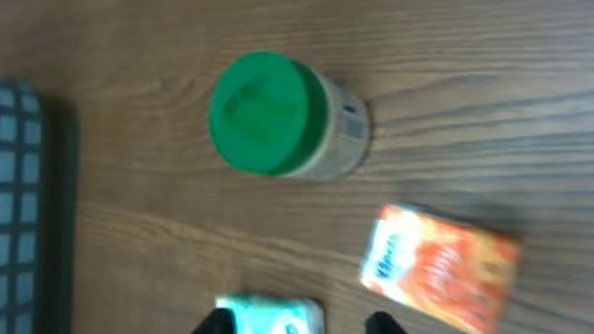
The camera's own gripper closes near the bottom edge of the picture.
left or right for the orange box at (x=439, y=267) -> Right.
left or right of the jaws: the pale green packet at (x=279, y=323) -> Left.
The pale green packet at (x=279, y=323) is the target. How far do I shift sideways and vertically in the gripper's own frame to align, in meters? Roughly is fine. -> 0.02 m to the left, 0.14 m down.
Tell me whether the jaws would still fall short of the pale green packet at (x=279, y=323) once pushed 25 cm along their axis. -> No.
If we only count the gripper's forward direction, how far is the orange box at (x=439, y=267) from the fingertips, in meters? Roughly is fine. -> 0.12 m.
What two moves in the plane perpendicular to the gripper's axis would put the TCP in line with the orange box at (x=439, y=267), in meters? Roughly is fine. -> 0.07 m to the right, 0.08 m down.
